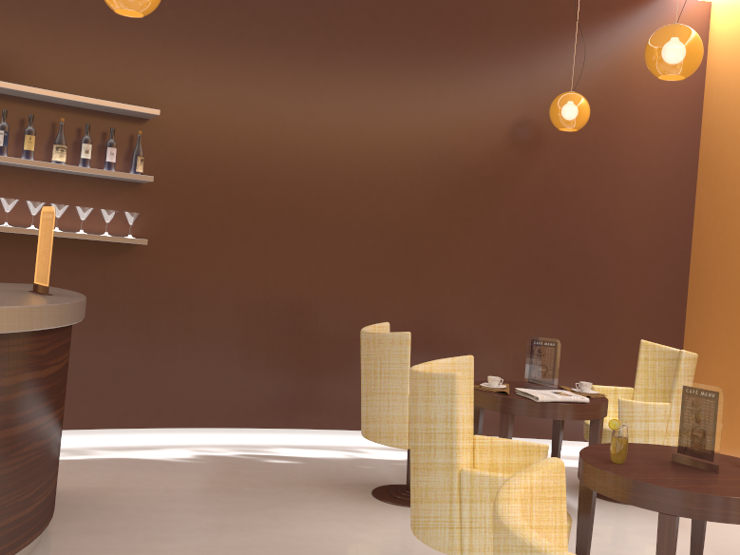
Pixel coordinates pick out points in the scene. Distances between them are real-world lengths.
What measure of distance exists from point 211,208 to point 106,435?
68.3 inches

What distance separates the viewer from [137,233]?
19.3ft

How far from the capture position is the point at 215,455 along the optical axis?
18.9ft

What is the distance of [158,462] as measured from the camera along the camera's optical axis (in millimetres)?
5473

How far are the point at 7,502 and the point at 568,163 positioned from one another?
486 cm

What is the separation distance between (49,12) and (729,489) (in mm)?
4865

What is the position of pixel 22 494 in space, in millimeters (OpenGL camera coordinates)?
(-1400, -874, -3490)

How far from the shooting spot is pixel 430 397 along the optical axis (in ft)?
10.2

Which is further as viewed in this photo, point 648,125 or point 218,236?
point 648,125

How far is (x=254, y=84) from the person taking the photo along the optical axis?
6155 mm

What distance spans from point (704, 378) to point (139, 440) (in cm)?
425

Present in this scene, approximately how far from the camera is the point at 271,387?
20.7ft

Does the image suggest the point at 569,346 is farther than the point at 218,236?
Yes

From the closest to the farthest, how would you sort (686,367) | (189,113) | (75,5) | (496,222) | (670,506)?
(670,506), (686,367), (75,5), (189,113), (496,222)

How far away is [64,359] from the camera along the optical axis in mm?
3842

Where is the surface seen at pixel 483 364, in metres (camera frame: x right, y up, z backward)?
(0.90, -0.69, -6.69)

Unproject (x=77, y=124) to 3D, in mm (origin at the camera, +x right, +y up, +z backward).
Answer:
(-1935, 1018, -5638)

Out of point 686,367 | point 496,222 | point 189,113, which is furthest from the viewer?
point 496,222

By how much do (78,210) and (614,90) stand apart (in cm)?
422

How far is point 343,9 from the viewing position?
20.8 feet

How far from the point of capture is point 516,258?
264 inches

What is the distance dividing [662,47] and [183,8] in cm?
335

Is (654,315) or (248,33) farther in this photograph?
(654,315)
